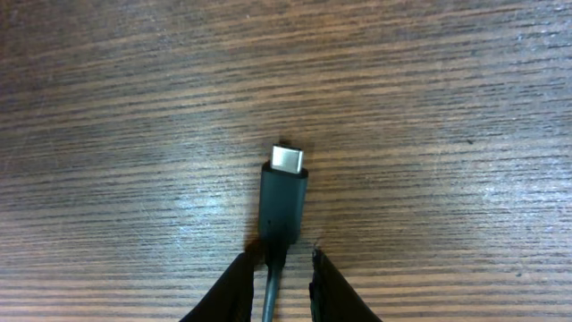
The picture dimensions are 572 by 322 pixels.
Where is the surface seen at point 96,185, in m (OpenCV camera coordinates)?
(-0.057, 0.008, 0.088)

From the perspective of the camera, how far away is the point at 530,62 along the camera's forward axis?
0.06 metres

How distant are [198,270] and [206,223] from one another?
0.02 meters

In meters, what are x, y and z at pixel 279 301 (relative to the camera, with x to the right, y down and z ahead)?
(-0.001, 0.051, 0.105)

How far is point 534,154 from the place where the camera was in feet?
0.23

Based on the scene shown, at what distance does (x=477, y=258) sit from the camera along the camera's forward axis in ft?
0.29

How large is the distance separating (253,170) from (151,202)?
0.114 ft

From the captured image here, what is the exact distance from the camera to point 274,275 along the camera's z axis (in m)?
0.10

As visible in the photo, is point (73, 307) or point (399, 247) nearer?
point (399, 247)

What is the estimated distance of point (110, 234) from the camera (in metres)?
0.10

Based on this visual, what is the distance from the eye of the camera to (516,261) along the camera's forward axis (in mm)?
87

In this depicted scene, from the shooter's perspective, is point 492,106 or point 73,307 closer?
point 492,106

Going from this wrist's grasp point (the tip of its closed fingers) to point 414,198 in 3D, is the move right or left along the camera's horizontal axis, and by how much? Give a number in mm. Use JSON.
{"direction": "right", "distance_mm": 37}

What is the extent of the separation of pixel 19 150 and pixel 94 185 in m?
0.02

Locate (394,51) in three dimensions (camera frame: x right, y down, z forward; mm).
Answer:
(25, -24, 64)

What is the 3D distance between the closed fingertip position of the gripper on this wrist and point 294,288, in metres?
0.01

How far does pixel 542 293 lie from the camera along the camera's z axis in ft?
0.30

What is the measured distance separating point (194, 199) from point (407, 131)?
62 mm

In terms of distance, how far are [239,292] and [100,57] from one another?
66 millimetres

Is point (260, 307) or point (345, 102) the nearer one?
point (345, 102)

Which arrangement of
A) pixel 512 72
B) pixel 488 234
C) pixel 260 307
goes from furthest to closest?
pixel 260 307
pixel 488 234
pixel 512 72

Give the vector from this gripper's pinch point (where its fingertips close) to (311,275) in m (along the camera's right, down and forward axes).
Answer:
(0.010, 0.004, 0.003)

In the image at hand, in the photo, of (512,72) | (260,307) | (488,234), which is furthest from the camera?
(260,307)

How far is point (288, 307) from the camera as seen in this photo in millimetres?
106

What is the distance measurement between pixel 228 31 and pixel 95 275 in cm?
10.2

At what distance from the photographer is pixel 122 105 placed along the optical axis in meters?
0.07

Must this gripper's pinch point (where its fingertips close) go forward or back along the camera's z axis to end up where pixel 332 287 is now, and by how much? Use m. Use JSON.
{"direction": "back", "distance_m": 0.026}
